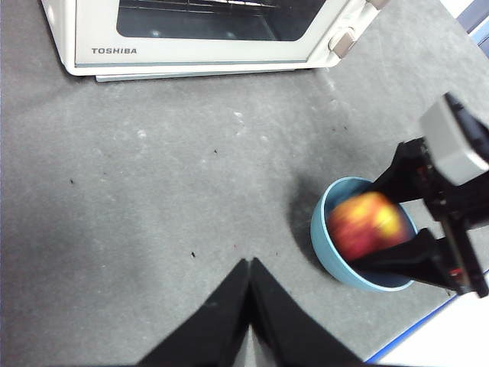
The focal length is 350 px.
L/R offset from the gripper to the apple located at (x=365, y=225): 0.110 meters right
L/R offset from the gripper to the bowl located at (x=345, y=187): 0.100 meters right
the bowl located at (x=345, y=187) forward separation from the fingertips along the gripper's axis: 0.239 meters
the apple located at (x=365, y=225) distance along gripper axis: 0.195 meters
